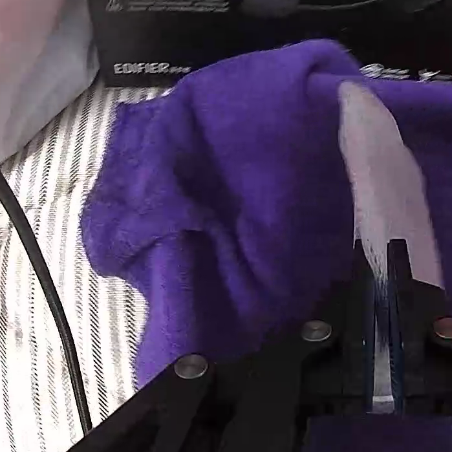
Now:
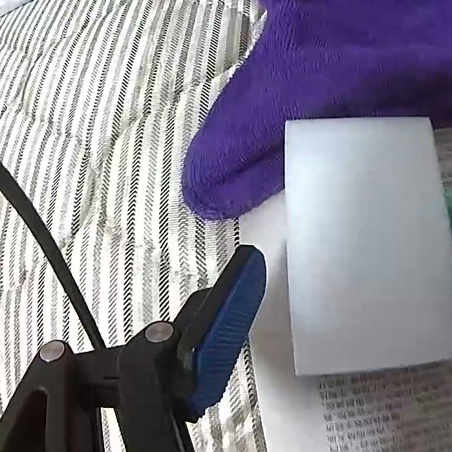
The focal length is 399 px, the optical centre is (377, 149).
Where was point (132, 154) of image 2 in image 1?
out of view
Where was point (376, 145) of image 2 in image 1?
out of view
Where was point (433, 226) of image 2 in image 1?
out of view
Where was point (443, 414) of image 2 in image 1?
out of view
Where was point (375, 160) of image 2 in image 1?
out of view
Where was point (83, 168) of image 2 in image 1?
out of view
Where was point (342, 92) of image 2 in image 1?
out of view
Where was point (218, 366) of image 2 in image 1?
on the gripper
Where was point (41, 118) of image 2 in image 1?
out of view
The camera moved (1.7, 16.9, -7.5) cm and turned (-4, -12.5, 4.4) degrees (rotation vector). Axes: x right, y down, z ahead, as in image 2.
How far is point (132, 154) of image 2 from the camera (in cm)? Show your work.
Same point in image 1: out of view, so can't triangulate
Depth ≈ 15.3 cm
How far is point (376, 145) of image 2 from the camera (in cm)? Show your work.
Same point in image 1: out of view, so can't triangulate
Depth ≈ 13.1 cm
